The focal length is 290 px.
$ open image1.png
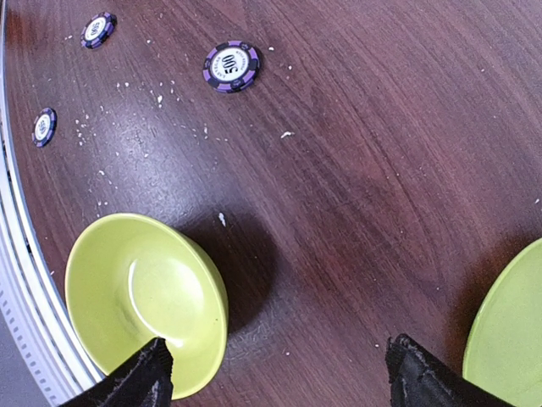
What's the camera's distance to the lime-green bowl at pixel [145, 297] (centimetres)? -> 18.1cm
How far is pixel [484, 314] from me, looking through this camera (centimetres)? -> 14.3cm
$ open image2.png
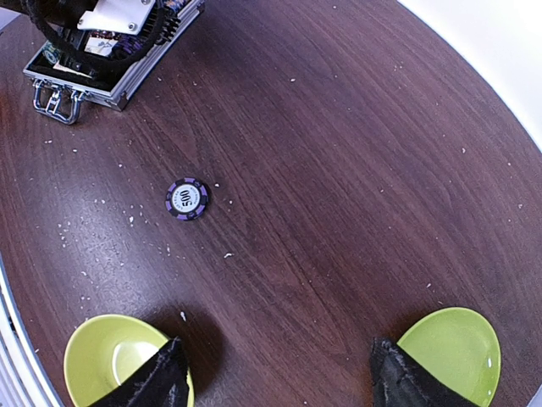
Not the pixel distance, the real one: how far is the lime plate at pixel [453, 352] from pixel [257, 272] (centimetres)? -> 21.5cm
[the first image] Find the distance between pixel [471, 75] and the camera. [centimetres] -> 16.4cm
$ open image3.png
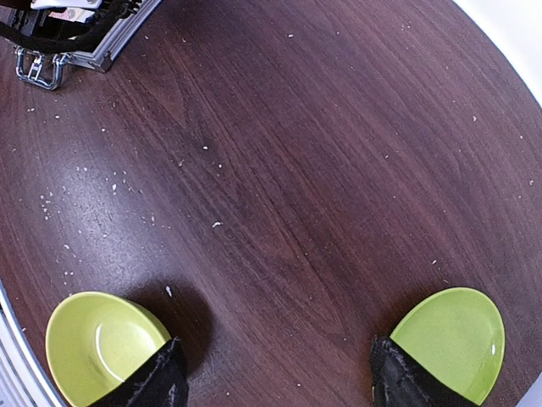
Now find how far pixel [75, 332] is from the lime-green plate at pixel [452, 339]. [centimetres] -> 33.3cm
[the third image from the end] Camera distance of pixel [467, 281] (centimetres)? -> 16.1cm
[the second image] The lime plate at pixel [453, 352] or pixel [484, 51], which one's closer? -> the lime plate at pixel [453, 352]
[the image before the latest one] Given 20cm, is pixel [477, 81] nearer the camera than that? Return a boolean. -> false
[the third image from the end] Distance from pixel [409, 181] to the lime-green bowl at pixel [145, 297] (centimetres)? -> 19.5cm
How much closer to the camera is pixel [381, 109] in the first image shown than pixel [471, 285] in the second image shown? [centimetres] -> 7.4cm
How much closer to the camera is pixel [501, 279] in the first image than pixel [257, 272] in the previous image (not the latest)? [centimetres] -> 10.6cm
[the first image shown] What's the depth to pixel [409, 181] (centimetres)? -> 17.0cm
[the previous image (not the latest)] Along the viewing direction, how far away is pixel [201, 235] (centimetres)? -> 25.4cm
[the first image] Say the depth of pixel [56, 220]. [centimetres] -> 21.0cm
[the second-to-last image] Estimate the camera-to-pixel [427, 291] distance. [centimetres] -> 24.6cm
